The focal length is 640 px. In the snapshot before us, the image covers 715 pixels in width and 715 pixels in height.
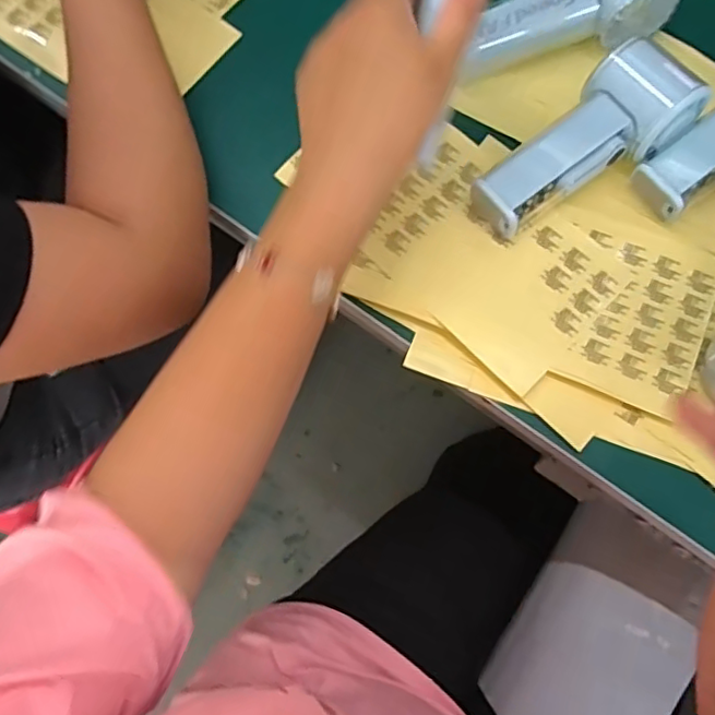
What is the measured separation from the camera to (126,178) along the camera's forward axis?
36.7cm

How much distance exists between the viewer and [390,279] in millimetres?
393

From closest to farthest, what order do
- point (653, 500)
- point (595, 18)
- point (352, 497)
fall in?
1. point (653, 500)
2. point (595, 18)
3. point (352, 497)

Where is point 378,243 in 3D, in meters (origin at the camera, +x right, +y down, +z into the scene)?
(0.013, -0.071, 0.398)

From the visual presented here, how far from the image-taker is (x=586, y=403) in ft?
1.22

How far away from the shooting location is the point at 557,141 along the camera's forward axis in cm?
38.1

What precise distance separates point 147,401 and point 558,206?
26.8 cm

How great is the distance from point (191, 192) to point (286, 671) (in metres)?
0.34

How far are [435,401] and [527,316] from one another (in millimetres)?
752

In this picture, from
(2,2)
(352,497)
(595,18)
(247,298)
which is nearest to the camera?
(247,298)

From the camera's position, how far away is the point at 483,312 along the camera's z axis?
1.264 ft

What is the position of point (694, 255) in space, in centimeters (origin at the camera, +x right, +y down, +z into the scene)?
(20.9, -6.3, 38.5)

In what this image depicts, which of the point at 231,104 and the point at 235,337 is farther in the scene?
the point at 231,104

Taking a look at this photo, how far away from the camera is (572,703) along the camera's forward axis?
0.46 meters

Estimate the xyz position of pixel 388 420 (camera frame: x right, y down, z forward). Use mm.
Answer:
(54, 106, 1107)

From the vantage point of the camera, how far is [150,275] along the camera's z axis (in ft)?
1.23

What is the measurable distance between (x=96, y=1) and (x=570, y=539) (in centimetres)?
53.3

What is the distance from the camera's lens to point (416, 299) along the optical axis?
39.0 cm

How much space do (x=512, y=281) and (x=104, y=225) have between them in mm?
237

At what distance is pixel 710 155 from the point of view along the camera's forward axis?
37.8 centimetres

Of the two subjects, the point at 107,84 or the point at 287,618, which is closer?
the point at 107,84

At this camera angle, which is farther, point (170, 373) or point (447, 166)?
point (447, 166)

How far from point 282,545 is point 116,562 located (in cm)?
81.2
